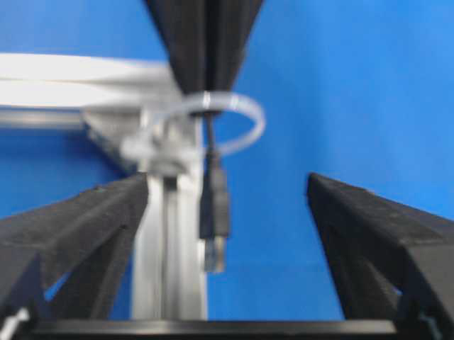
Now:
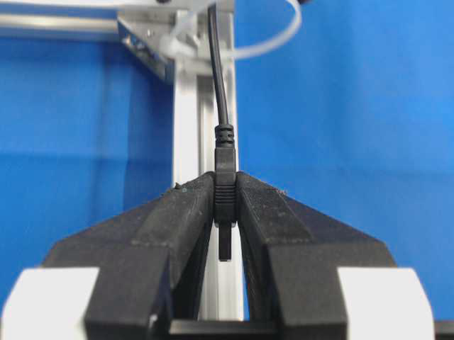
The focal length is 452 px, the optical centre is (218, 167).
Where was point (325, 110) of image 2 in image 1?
[300, 199]
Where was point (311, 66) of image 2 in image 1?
[284, 152]
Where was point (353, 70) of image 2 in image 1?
[327, 154]
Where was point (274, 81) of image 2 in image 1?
[247, 170]
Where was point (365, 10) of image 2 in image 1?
[337, 90]
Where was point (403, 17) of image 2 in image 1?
[375, 95]
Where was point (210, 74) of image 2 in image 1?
[177, 176]
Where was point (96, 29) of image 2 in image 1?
[62, 127]
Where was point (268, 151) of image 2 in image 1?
[242, 247]
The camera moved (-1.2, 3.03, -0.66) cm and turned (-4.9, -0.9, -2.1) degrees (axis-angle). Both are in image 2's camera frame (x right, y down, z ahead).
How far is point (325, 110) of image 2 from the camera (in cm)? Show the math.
Same point in image 1: (300, 199)
Lens distortion: small
Without the rotation = (300, 199) rotated by (4.9, 0.9, 2.1) degrees = (307, 163)
Parallax in y = 163 − 110 = 53 px
Pixels from centre = 163 − 167 = -4 px
Depth = (focal length × move down − pixels from centre × move ahead) ÷ parallax = (452 × 3.03 − (-4) × (-0.66)) ÷ 53 = (1369.56 − 2.64) ÷ 53 = 1366.92 ÷ 53 = 25.8 cm
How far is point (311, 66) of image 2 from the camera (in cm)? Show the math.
Same point in image 1: (284, 152)
Lens distortion: small
Without the rotation = (284, 152) rotated by (4.9, 0.9, 2.1) degrees = (293, 116)
Parallax in y = 116 − 66 = 50 px
Pixels from centre = 116 − 167 = -51 px
Depth = (focal length × move down − pixels from centre × move ahead) ÷ parallax = (452 × 3.03 − (-51) × (-0.66)) ÷ 50 = (1369.56 − 33.66) ÷ 50 = 1335.9 ÷ 50 = 26.7 cm
